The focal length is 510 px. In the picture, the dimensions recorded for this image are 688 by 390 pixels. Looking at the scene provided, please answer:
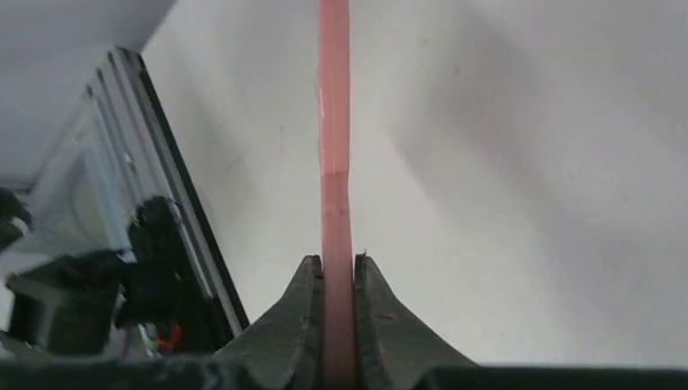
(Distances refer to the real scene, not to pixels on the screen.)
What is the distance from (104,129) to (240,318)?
31.9 cm

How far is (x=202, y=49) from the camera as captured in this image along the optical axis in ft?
1.707

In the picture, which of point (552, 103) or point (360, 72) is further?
point (360, 72)

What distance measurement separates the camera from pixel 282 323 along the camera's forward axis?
9.1 centimetres

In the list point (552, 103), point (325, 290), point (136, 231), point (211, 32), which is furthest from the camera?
point (136, 231)

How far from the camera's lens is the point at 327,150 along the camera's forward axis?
5.16 inches

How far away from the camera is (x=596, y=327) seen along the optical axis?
28.6cm

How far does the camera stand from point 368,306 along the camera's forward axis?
0.326 feet

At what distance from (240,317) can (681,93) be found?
38.5 centimetres

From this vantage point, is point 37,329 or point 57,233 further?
point 57,233

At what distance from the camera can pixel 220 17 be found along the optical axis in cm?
50.5

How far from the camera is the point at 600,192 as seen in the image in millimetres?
289

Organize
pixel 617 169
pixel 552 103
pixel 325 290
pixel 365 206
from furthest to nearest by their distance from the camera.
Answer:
pixel 365 206
pixel 552 103
pixel 617 169
pixel 325 290

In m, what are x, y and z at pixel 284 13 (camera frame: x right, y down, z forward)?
(-0.053, -0.160, 0.450)

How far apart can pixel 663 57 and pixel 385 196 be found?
191mm

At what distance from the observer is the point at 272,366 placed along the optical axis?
0.229 feet

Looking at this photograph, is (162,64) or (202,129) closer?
(202,129)

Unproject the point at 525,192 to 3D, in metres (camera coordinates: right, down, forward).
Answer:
(0.112, -0.002, 0.315)

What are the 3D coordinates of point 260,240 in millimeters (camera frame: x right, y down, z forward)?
(-76, 40, 453)

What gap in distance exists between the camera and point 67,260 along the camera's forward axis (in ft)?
1.399

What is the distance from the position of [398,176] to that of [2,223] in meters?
0.249

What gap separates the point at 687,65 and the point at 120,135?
562mm

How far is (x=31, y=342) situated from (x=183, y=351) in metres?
0.138
